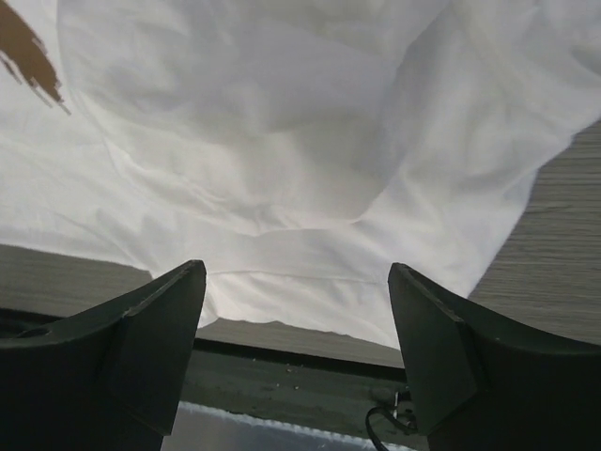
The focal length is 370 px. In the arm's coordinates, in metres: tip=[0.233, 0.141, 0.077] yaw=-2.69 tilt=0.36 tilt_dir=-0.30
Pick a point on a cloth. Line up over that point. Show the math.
Cloth: at (301, 146)
Spot straight below the gripper: (329, 189)
Gap right in the picture ~ -0.015 m
Gap up in the picture ~ 0.024 m
Picture right, in the arm's axes = (cos(yaw), sin(yaw)) = (cos(-2.69), sin(-2.69)) = (-0.900, -0.436)
Picture up, in the arm's axes = (-sin(yaw), cos(yaw)) = (0.436, -0.900)
Move = gap right * picture right + gap up * picture up = -0.015 * (-0.900, -0.436) + 0.024 * (0.436, -0.900) = (0.024, -0.015) m
Goal = tip + move = (0.233, 0.141) + (0.024, -0.015) = (0.257, 0.126) m
Length of the move = sqrt(0.024**2 + (-0.015)**2) = 0.028 m
Lined up before moving (within 0.02 m)? 0.028 >= 0.02, so no
